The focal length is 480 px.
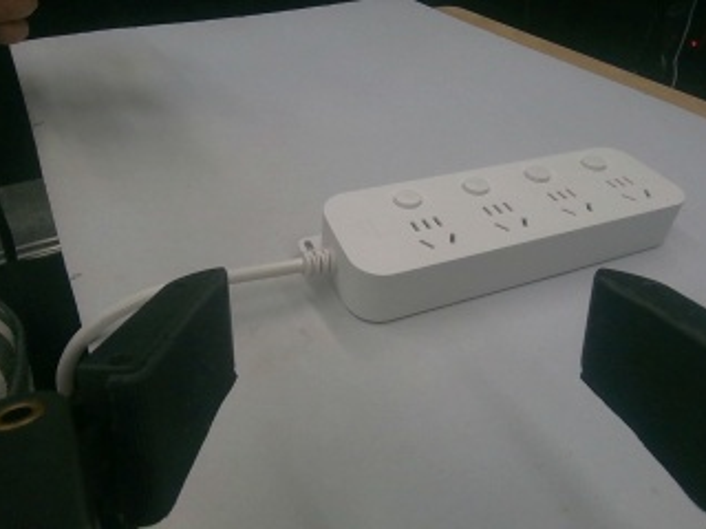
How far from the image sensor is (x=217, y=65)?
1.551 feet

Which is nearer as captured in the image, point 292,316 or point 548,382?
point 548,382

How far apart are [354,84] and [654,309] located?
416mm

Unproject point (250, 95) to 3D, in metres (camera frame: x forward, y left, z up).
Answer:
(0.421, 0.090, 0.148)

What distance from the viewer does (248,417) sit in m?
0.19

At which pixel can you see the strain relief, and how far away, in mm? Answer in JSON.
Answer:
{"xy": [314, 258], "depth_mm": 230}

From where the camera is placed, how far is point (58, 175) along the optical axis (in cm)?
31.4

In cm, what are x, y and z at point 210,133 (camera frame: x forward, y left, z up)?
(36.7, 10.9, 10.1)

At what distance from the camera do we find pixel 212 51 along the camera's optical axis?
19.69 inches

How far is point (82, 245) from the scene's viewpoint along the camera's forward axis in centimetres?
26.2

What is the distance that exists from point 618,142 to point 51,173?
425 millimetres

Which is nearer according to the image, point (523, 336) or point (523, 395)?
point (523, 395)

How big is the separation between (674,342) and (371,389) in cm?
14.1

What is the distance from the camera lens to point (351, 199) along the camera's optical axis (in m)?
0.25

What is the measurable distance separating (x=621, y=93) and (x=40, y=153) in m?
0.51

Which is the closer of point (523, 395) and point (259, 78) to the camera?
point (523, 395)

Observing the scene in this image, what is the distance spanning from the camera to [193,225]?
280 mm

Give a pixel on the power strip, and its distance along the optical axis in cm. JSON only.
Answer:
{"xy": [506, 228], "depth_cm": 23.9}

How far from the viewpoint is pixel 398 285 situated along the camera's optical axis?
8.52 inches
